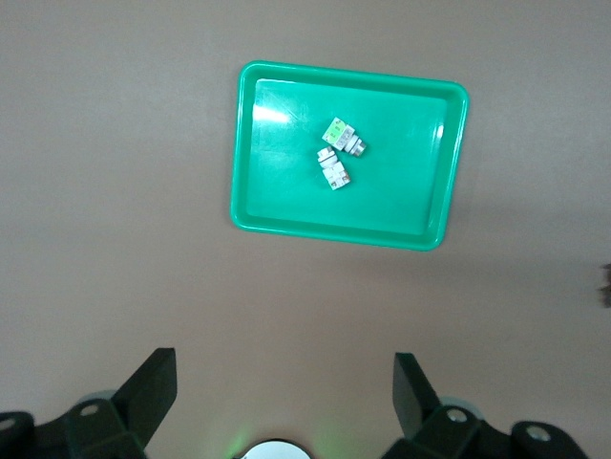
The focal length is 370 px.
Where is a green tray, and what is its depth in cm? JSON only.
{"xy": [408, 120], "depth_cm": 56.3}
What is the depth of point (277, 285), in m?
0.63
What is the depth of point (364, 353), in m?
0.65
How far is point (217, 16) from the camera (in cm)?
53.9
